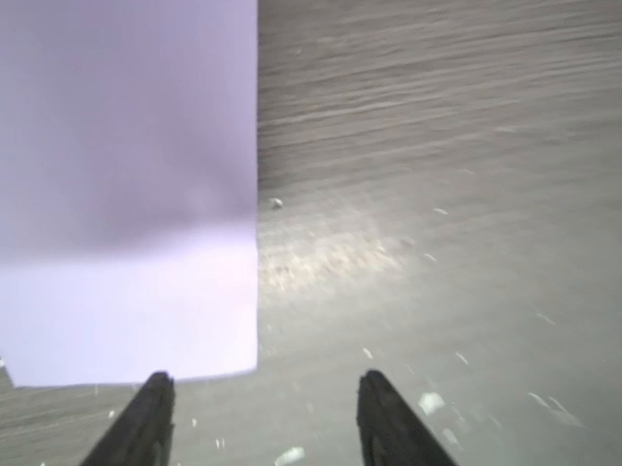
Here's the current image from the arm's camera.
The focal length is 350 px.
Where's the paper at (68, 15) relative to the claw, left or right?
left
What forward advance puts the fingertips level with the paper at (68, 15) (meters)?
0.054 meters
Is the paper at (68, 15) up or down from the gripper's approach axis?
up
